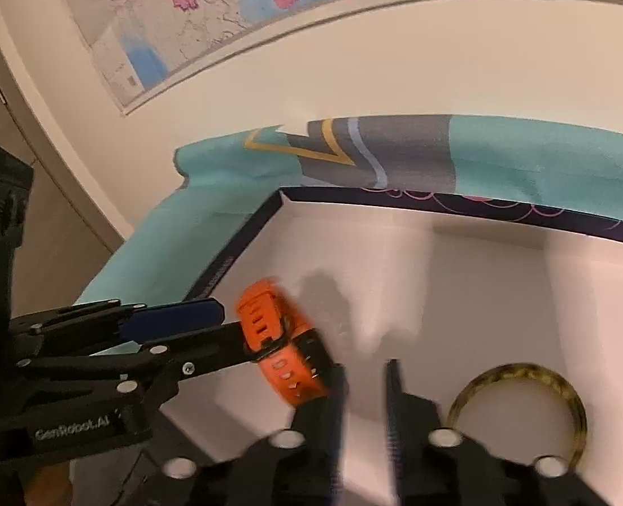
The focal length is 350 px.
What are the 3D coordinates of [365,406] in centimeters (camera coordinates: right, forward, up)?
(2.5, 15.2, -7.3)

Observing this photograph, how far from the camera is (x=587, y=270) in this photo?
0.471ft

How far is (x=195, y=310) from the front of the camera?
0.182m

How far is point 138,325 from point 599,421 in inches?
8.88

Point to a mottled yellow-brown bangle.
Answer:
(522, 409)

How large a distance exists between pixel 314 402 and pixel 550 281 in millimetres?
142

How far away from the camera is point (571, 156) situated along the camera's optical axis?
0.576 ft

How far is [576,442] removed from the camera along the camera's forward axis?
0.089 meters

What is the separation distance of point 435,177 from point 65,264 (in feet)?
4.580

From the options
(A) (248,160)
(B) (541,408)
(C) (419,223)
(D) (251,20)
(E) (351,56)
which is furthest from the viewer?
(A) (248,160)

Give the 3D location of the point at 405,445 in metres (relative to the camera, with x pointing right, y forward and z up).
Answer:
(0.022, 0.073, -0.047)

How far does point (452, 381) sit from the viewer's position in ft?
0.466

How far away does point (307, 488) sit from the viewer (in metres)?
0.064

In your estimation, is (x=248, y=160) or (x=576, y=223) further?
(x=248, y=160)

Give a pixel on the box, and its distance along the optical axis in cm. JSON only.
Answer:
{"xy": [615, 305], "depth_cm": 12.4}

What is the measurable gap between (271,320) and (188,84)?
401 mm

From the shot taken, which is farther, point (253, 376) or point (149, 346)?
point (253, 376)

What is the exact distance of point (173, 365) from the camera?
0.117m

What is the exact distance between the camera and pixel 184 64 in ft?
1.250
